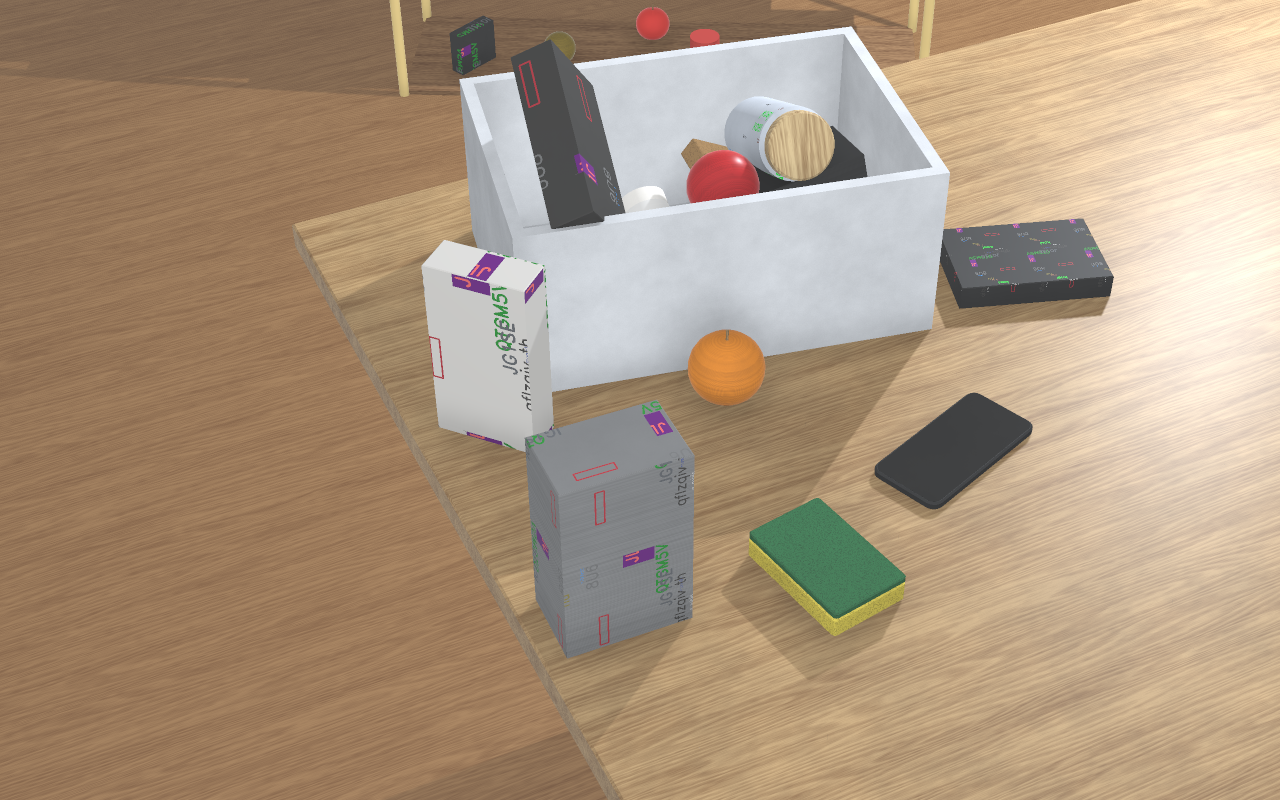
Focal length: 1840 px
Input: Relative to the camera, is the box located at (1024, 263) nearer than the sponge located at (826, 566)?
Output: No.
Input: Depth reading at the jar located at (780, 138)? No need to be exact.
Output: Looks like 1.6 m.
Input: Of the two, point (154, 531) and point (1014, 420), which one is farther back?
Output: point (154, 531)
